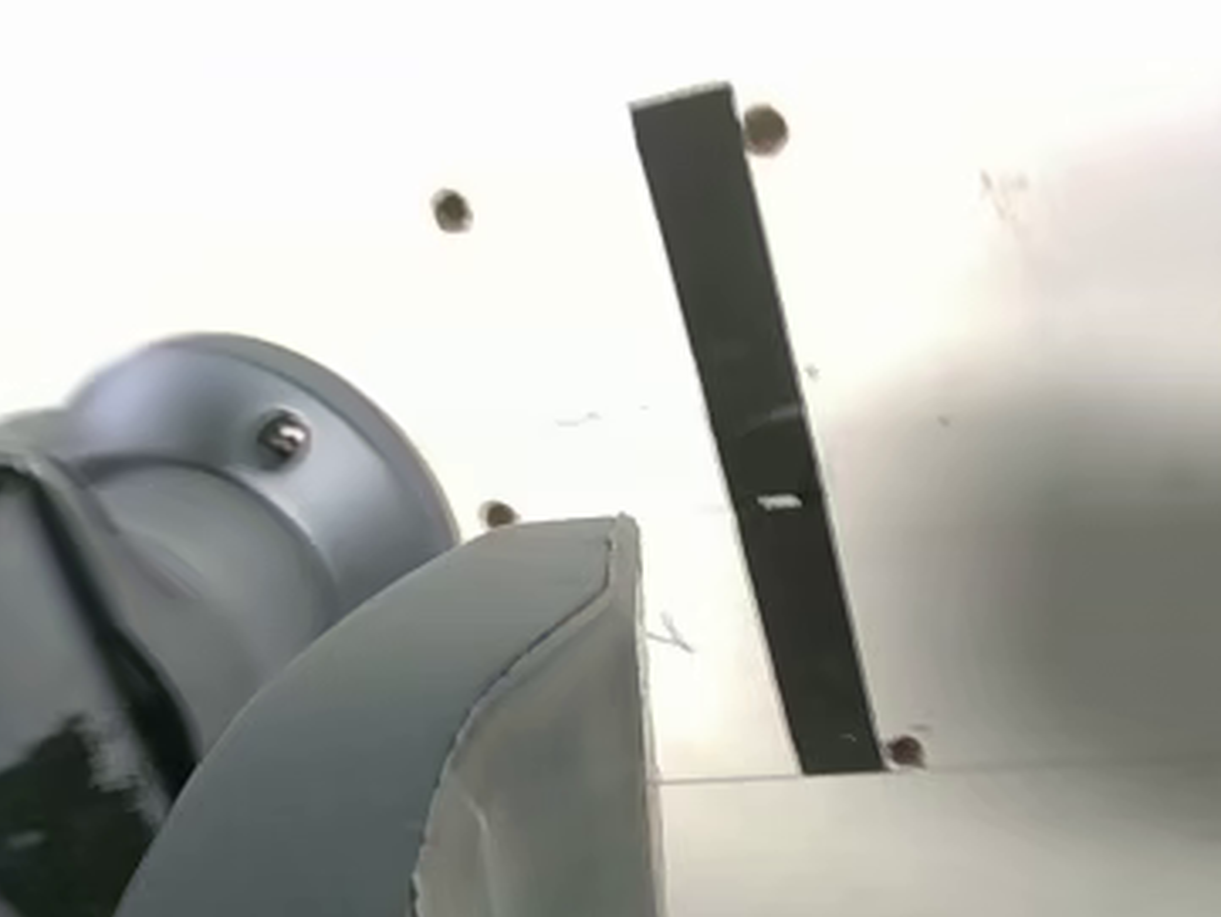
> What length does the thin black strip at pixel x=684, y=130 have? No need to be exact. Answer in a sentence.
The longest visible dimension of the thin black strip at pixel x=684, y=130 is 6 in.
